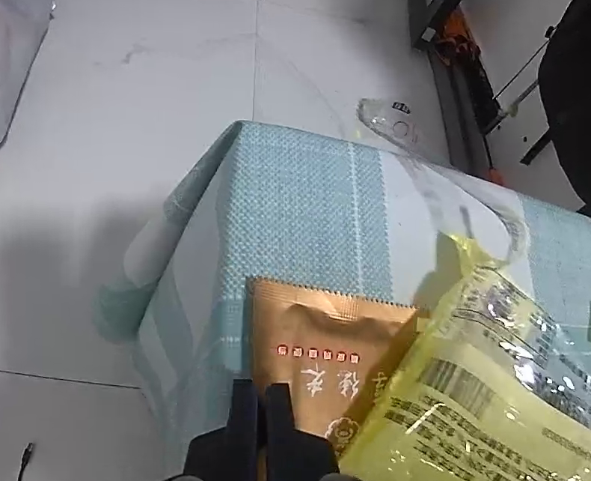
### What is the depth value of the surface at [287, 386]?
approximately 11.1 centimeters

### Estimate depth: the surface at [228, 29].
approximately 79.2 centimeters

### Can you tell me which is farther away, the surface at [355, 361] or the surface at [295, 456]?
the surface at [355, 361]

